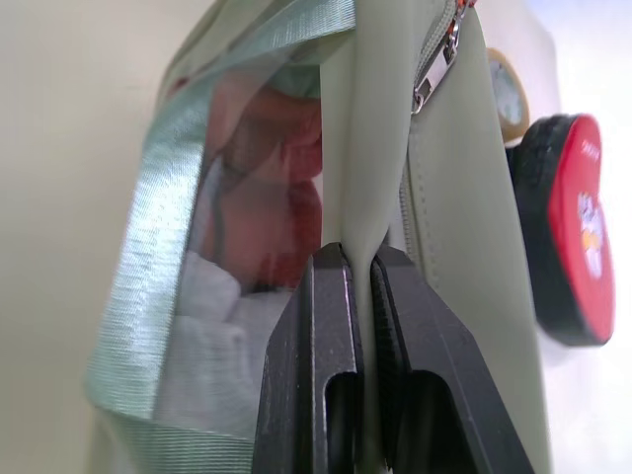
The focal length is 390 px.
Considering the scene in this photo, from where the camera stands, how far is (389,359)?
63mm

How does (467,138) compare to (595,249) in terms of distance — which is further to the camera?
(595,249)

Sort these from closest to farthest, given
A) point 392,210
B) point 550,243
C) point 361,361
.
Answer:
point 361,361, point 392,210, point 550,243

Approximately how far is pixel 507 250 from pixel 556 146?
13.14 inches

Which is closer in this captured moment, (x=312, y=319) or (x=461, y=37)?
(x=312, y=319)

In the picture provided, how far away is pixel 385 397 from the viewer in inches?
2.58

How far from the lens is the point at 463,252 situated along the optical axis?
0.105 m

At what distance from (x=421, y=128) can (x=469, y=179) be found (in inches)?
0.79

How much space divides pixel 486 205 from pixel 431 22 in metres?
0.056

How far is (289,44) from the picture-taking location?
0.110m

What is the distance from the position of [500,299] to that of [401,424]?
0.054 m

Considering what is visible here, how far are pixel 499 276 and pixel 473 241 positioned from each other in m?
0.011

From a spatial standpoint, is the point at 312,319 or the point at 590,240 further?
the point at 590,240

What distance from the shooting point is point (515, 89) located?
438 mm

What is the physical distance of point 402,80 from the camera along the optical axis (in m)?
0.093

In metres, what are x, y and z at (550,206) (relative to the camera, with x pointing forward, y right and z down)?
(0.344, 0.213, -0.027)

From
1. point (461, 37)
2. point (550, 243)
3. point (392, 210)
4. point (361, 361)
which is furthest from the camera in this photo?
point (550, 243)

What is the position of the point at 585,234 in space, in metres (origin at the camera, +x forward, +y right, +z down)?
(0.373, 0.265, -0.002)

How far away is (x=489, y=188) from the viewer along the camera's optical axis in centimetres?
10.9

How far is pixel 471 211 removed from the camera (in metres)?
0.108

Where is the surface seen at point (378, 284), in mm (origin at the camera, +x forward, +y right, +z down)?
(74, 13, 9)

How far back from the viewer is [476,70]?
11.8 centimetres
